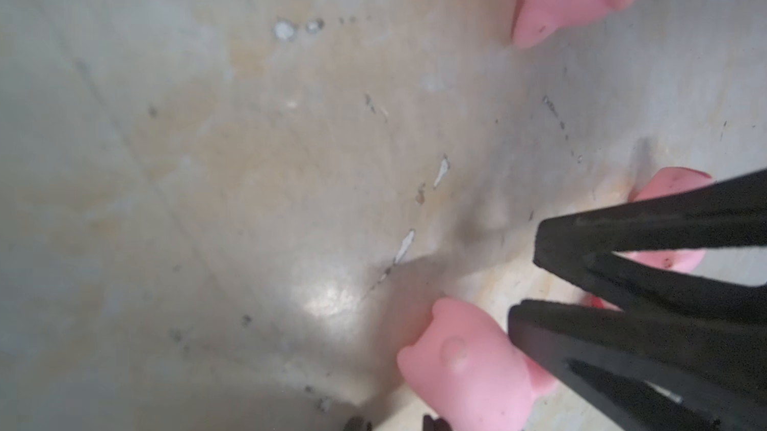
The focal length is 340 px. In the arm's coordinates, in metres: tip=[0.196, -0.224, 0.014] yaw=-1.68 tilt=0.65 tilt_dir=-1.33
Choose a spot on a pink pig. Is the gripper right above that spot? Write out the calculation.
Pink pig: pixel (479, 382)
Where the gripper would land: (380, 418)
Error right in the picture ≈ 0.013 m
Error up in the picture ≈ 0.020 m
Picture right, in the arm's axes = (cos(yaw), sin(yaw)) = (cos(-1.68), sin(-1.68)) = (-0.109, -0.994)
Picture up, in the arm's axes = (-sin(yaw), cos(yaw)) = (0.994, -0.109)
Move = error right × picture right + error up × picture up = 0.013 × (-0.109, -0.994) + 0.020 × (0.994, -0.109) = (0.018, -0.015) m
Goal = tip + move = (0.196, -0.224) + (0.018, -0.015) = (0.214, -0.239) m
Distance to move = √(0.018² + (-0.015)²) = 0.023 m
Lined up (within 0.02 m)? 0.023 ≥ 0.02, so no
